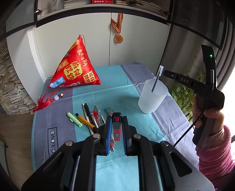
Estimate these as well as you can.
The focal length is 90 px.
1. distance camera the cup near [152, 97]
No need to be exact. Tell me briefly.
The range from the camera to the cup near [152, 97] is 233 mm.
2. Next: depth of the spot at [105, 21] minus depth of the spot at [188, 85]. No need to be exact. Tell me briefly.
The front-to-back separation from the spot at [188, 85] back to the spot at [105, 21] is 293 mm.
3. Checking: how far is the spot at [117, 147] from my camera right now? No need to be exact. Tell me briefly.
The distance between the lens and the spot at [117, 147] is 212 mm.
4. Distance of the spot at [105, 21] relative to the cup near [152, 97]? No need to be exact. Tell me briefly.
The distance from the cup near [152, 97] to the spot at [105, 21] is 539 mm.
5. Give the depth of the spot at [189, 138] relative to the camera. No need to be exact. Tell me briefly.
In this image, the depth of the spot at [189, 138] is roughly 224 mm.
